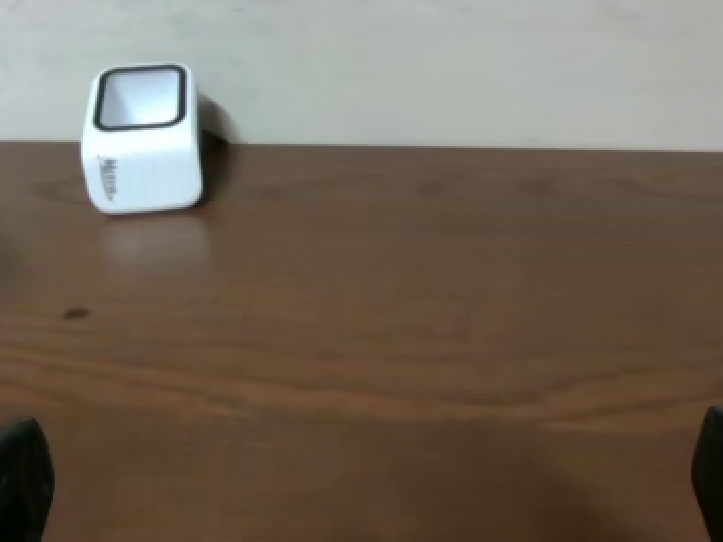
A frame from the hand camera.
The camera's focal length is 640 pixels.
Of the two, the surface at x=627, y=343 and the surface at x=221, y=101, the farther is the surface at x=221, y=101.
Taking depth into account, the surface at x=4, y=444 and the surface at x=625, y=231 are 457 mm apart.
The camera is separated from the surface at x=337, y=416 by 326 mm.
The surface at x=625, y=231 sits 469 mm from the camera.
The surface at x=4, y=444 appears at a camera distance of 86 mm.
The surface at x=385, y=477 lies at roughly 294 mm from the camera.
As far as I can tell, the surface at x=586, y=66 is 552 mm from the camera.
The surface at x=221, y=101 lies at a distance from the surface at x=586, y=66 of about 335 mm.
